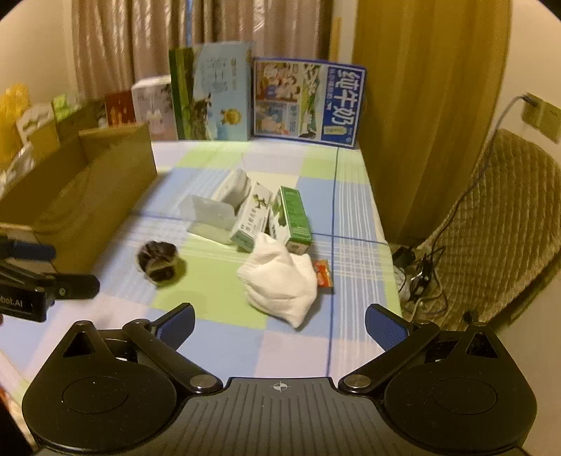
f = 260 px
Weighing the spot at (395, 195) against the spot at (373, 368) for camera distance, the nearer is the spot at (373, 368).
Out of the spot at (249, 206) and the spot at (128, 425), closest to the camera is the spot at (128, 425).
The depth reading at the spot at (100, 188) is 0.334 metres.
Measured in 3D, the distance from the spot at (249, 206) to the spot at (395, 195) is 0.643 metres.
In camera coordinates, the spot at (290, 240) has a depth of 0.313 metres.
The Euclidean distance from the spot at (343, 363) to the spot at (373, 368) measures 0.218 metres.
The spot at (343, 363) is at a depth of 0.254 metres.
